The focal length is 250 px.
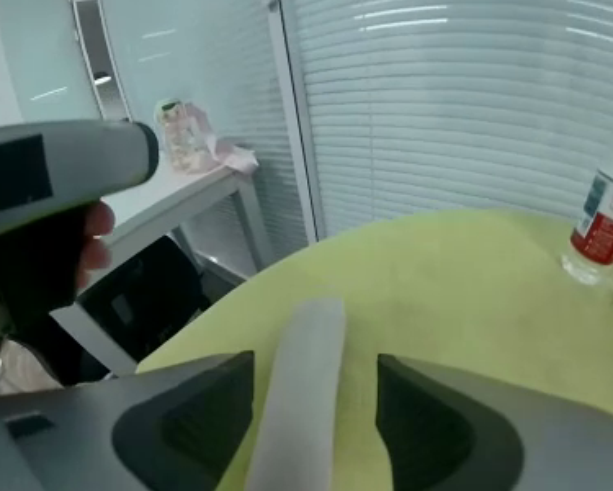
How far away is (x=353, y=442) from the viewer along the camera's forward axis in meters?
0.155

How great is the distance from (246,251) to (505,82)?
1.027 metres

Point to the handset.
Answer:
(293, 423)

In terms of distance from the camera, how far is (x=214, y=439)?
0.070 meters

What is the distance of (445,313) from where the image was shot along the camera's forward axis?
22.7cm

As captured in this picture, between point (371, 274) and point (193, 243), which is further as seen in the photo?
point (193, 243)

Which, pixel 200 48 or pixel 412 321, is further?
pixel 200 48

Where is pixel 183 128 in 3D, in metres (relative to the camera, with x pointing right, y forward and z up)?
(-0.327, 0.576, 0.307)

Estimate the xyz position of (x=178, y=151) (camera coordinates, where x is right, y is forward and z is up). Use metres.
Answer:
(-0.349, 0.603, 0.253)

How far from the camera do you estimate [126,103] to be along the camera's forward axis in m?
1.022

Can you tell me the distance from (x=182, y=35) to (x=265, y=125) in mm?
425

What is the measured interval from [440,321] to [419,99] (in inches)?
15.07

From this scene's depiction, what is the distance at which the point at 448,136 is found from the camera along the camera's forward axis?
38.8cm

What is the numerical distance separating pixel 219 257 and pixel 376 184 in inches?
40.68

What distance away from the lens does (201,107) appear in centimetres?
71.2

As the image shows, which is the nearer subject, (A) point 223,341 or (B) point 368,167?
(A) point 223,341

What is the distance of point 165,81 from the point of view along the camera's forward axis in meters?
0.737

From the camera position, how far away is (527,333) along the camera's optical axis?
0.185 metres
